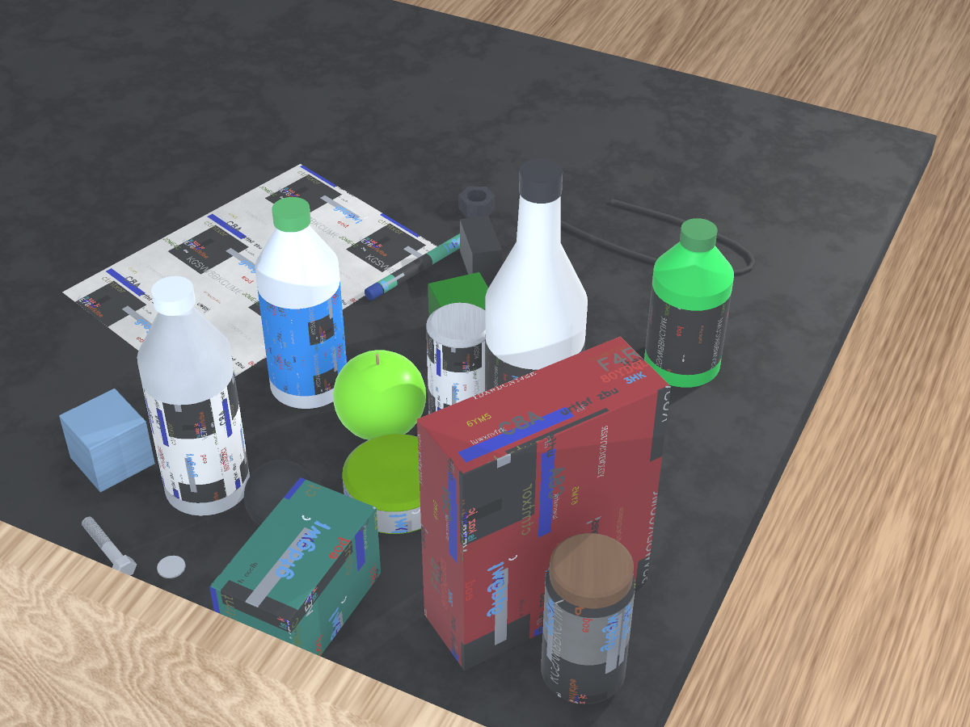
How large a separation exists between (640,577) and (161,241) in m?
0.615

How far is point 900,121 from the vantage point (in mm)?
2723

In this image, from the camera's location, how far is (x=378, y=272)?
1396 mm

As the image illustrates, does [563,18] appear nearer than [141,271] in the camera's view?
No

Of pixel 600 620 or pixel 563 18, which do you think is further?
pixel 563 18

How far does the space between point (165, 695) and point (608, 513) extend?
0.395 metres

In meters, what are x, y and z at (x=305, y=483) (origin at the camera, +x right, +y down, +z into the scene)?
(-0.134, 0.090, 1.085)

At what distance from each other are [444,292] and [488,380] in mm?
205

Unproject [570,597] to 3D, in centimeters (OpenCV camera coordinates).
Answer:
(5.6, 15.4, 95.6)

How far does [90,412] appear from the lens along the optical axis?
1178 millimetres

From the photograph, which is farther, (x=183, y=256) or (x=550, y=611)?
(x=183, y=256)

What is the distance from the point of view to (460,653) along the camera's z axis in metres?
1.046

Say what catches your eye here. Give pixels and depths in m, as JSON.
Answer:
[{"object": "box", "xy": [303, 568], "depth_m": 1.025}, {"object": "can", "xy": [386, 481], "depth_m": 1.145}]

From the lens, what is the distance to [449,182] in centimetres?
150.7

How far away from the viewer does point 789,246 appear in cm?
142.9

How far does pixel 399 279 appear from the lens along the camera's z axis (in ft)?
4.510

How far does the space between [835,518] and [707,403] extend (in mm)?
796

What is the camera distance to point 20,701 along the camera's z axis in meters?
0.815
